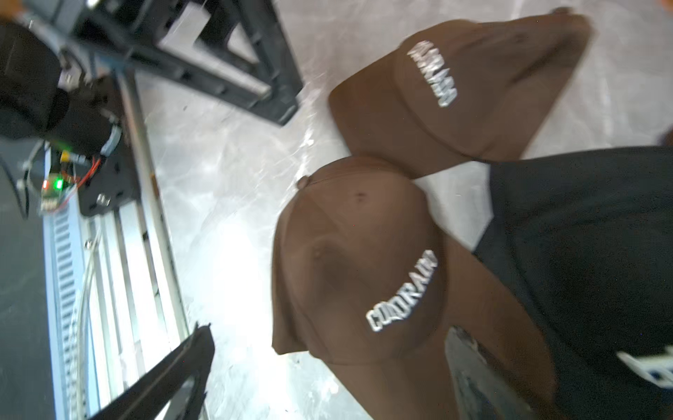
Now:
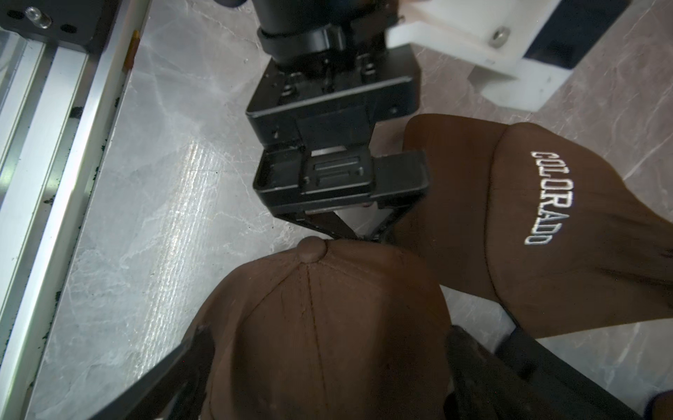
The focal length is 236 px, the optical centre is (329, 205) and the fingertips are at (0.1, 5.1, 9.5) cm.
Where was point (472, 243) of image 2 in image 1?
[415, 134]
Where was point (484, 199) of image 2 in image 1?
[401, 102]
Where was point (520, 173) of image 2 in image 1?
[408, 70]
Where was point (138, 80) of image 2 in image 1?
[166, 194]
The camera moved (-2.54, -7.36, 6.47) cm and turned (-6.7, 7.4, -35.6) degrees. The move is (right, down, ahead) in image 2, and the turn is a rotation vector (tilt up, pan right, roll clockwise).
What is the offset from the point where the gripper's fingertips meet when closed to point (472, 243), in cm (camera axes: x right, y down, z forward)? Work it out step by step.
Same point in image 1: (415, 134)
Lens distortion: small, but non-square pixels can throw off triangulation
Depth ≈ 20.2 cm
Right of the camera ≈ 12.3 cm
Down from the camera ≈ 3.0 cm
Offset = (right, down, depth) − fingertips = (12.3, 3.0, 20.2) − (0.1, 5.1, 9.5) = (12.2, -2.1, 10.7) cm
Would the fingertips close on that exact spot? no
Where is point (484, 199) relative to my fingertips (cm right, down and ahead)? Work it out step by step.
Same point in image 1: (401, 102)
Lens distortion: small, but non-square pixels can throw off triangulation
Depth ≈ 19.5 cm
Right of the camera = (x − centre x) × depth ÷ focal length = (484 − 329) × 19.5 ÷ 236 = 12.8 cm
Down from the camera = (y − centre y) × depth ÷ focal length = (199 − 205) × 19.5 ÷ 236 = -0.5 cm
Offset = (right, down, depth) − fingertips = (12.8, -0.5, 19.5) − (0.1, 5.1, 9.5) = (12.7, -5.6, 10.0) cm
Would the fingertips close on that exact spot? no
